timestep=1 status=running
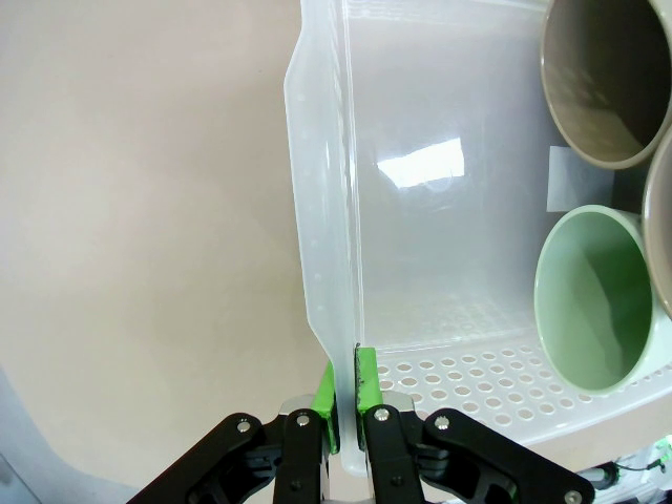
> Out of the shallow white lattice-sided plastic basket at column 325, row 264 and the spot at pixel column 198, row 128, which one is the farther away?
The spot at pixel column 198, row 128
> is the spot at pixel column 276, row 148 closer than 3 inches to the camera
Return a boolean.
False
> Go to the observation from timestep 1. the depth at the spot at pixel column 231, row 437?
Approx. 3.6 inches
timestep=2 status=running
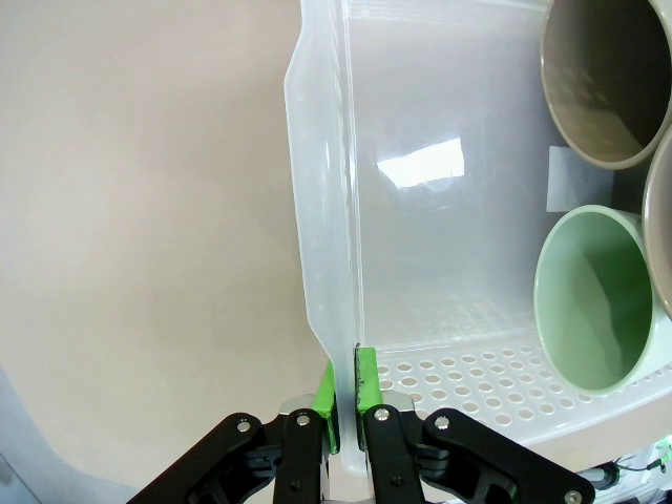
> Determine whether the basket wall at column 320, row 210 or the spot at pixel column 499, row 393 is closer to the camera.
The basket wall at column 320, row 210
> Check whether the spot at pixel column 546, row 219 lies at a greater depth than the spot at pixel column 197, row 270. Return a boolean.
False
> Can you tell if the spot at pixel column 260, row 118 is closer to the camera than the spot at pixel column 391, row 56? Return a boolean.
False
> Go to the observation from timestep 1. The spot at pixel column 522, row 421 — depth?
Approx. 5.7 inches
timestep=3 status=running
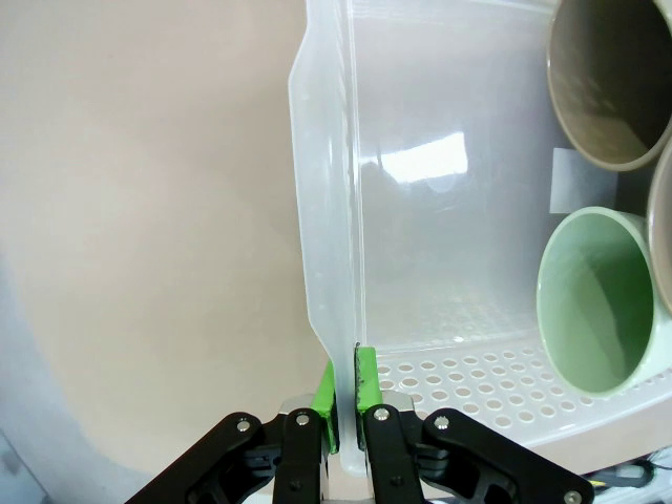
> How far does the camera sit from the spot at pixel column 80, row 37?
Approx. 7.6 inches
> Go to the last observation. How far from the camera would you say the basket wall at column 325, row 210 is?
Approx. 4.1 inches
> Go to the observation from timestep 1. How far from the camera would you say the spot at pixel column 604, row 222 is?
Approx. 5.7 inches
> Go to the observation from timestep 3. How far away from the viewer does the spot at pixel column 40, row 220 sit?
Approx. 9.9 inches
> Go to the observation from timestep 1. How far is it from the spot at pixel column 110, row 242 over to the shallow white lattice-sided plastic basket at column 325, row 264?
Approx. 7.7 inches
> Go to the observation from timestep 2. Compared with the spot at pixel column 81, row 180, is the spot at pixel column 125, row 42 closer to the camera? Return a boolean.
True
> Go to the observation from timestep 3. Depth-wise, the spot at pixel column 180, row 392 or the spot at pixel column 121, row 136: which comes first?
The spot at pixel column 121, row 136
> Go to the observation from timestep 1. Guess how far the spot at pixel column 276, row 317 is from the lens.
Approx. 9.4 inches
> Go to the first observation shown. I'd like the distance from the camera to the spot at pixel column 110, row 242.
Approx. 9.1 inches
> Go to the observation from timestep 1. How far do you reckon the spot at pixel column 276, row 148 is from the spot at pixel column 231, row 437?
Approx. 6.0 inches
